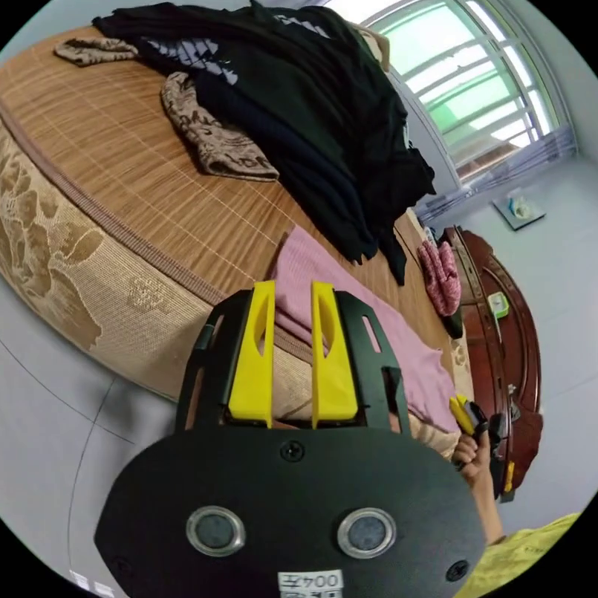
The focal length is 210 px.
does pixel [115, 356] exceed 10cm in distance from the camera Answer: Yes.
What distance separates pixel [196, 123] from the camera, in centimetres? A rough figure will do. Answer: 30cm.
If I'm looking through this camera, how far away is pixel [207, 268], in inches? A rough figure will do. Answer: 10in.
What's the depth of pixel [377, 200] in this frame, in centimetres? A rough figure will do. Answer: 57cm.
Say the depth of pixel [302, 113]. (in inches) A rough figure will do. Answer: 14in.
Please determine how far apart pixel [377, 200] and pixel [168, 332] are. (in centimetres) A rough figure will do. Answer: 63cm.
